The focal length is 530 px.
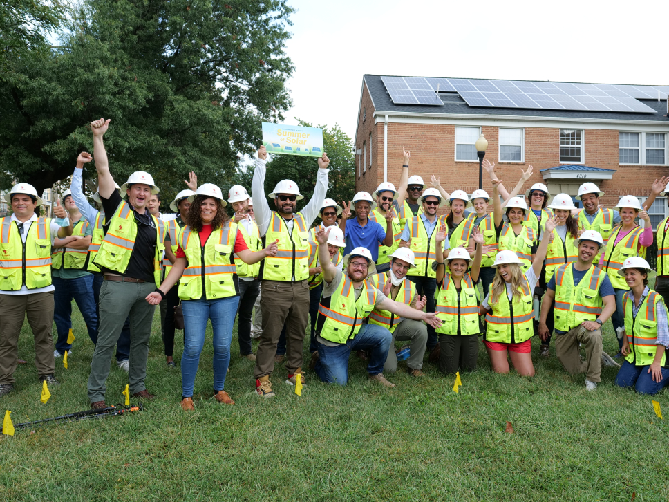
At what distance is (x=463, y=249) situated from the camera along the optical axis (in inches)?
247

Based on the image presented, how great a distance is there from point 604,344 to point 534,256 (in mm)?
1822

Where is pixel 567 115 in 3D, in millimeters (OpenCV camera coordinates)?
(9774, -5694, 21675)

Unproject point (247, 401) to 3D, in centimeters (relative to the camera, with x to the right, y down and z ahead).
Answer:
(-83, 144, 524)

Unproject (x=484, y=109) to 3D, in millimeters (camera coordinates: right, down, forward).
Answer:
(6231, -5888, 21693)

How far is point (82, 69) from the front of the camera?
53.7 feet

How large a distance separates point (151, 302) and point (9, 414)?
1.36 meters

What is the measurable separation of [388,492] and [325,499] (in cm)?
42

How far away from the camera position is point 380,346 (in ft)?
19.3

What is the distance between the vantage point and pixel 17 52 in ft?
17.1

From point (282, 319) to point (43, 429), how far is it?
7.41 ft

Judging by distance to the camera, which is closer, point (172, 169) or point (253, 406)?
point (253, 406)

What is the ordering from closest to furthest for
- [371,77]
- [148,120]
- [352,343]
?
[352,343] < [148,120] < [371,77]

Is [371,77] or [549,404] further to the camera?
[371,77]

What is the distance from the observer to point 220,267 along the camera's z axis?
5011mm

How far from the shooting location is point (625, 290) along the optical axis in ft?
20.8

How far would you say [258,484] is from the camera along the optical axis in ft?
12.1

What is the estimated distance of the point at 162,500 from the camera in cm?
355

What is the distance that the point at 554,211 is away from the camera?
691cm

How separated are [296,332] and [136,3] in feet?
61.3

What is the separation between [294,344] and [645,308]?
373cm

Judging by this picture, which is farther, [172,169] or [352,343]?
[172,169]

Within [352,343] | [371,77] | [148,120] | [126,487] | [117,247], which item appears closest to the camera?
[126,487]
